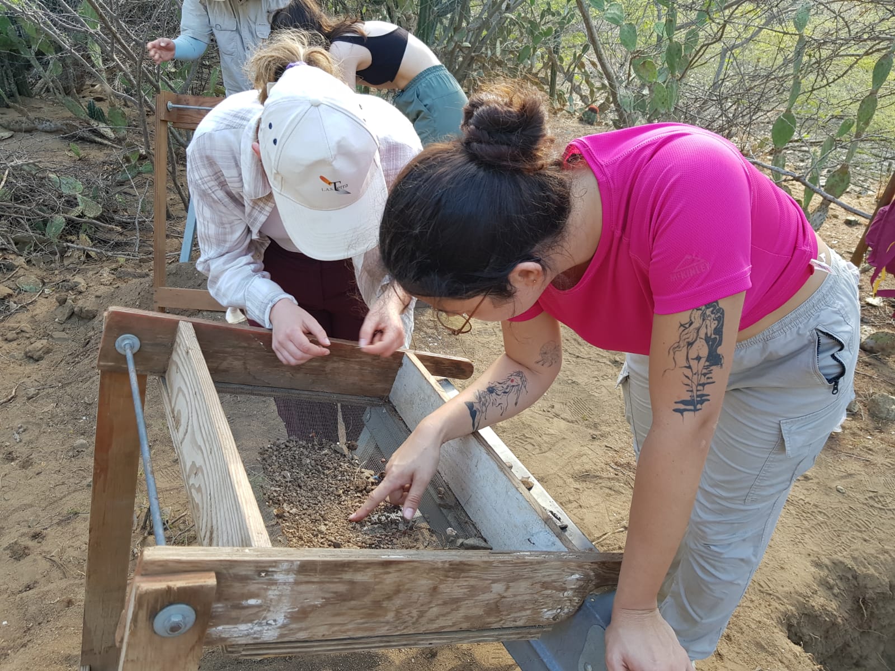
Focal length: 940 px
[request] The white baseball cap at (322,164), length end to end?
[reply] 0.30 m
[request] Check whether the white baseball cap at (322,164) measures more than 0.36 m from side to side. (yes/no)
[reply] no
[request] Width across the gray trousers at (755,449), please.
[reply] 0.30 m
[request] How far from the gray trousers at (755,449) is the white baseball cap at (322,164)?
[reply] 0.76 m
